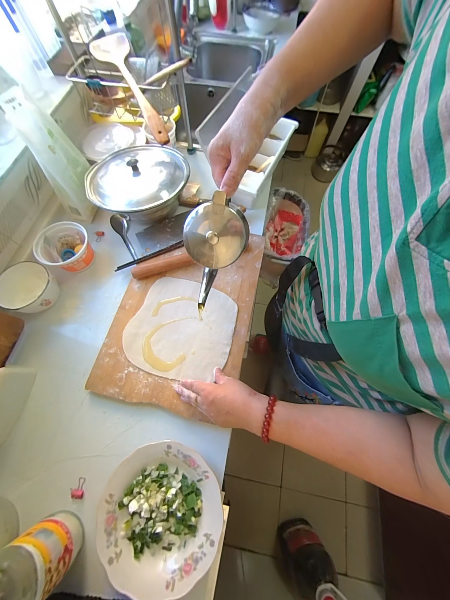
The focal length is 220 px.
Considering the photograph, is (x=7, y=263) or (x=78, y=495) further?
(x=7, y=263)

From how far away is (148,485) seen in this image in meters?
0.38

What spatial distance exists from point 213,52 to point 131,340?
1484 mm

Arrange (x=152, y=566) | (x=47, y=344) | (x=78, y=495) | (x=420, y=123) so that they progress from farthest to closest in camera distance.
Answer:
(x=47, y=344) > (x=78, y=495) > (x=152, y=566) > (x=420, y=123)

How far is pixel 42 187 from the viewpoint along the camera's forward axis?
0.56 metres

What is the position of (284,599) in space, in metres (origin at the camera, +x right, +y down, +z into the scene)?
(0.227, 1.154, 0.846)

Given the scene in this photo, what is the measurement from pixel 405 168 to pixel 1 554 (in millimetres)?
618

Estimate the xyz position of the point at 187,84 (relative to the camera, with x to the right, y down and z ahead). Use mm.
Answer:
(-154, -892, 911)

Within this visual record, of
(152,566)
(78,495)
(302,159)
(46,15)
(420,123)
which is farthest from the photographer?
(302,159)

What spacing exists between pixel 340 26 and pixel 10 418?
0.78 meters

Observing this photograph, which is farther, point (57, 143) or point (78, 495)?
point (57, 143)

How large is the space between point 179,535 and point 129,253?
57.3 cm

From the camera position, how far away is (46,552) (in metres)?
0.30

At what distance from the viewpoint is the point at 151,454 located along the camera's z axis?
0.39 metres

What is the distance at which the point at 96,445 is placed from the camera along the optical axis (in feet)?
1.36

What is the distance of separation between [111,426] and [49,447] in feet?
0.37

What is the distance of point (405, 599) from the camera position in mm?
800

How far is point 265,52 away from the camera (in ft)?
3.26

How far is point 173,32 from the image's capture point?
28.18 inches

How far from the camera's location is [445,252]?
0.16 metres

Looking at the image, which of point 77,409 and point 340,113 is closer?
point 77,409

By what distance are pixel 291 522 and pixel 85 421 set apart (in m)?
1.08

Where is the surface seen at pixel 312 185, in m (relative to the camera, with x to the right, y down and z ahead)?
(0.754, -0.986, 1.896)
